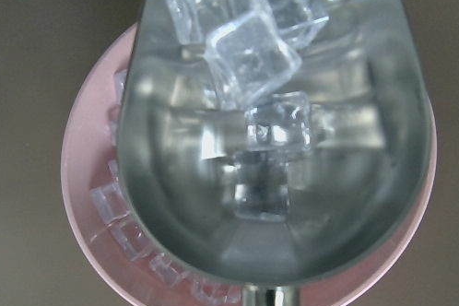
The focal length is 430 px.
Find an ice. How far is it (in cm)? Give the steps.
Position in the image: (251, 61)
Endpoints: (225, 24), (266, 93)
Apparent size = √((266 − 225)² + (93 − 24)²) = 80 px
Actual size ≈ 2.7 cm
Depth = focal length × actual size / apparent size = 430 × 2.7 / 80 = 14.5 cm
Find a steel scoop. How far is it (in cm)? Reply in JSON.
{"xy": [353, 187], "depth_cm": 12.8}
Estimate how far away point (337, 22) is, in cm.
14.5
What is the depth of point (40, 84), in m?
0.368
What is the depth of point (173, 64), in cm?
14.6
